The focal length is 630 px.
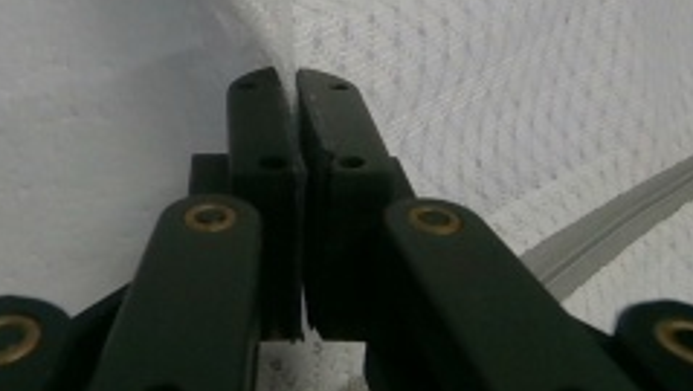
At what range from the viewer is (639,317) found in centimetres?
6.9

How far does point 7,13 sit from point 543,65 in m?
0.133

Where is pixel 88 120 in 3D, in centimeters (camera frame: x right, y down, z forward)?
(-4.7, -1.4, 10.8)

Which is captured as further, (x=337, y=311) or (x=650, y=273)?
(x=650, y=273)

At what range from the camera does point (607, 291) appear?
0.159 m

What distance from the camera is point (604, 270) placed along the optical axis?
0.164m

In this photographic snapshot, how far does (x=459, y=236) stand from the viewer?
0.077m

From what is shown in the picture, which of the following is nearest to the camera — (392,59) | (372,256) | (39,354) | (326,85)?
(39,354)

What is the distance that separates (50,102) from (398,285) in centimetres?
7.1

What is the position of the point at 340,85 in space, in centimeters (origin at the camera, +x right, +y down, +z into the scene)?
(-0.1, -1.8, 10.5)

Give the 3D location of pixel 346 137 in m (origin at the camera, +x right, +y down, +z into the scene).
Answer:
(0.000, -0.008, 0.089)

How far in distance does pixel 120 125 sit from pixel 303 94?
0.036 m

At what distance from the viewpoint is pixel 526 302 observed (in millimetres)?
67

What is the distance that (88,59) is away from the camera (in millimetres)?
111

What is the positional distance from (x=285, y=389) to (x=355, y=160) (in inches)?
1.48

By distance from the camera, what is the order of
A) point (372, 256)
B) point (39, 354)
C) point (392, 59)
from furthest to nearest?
point (392, 59) → point (372, 256) → point (39, 354)

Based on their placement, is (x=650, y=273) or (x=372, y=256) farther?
(x=650, y=273)

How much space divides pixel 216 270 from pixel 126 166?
0.052m

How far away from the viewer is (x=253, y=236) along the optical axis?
0.073m

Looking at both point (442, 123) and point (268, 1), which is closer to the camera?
point (268, 1)

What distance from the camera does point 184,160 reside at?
0.381ft

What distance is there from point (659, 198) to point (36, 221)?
0.157m

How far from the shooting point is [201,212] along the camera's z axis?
7.6cm
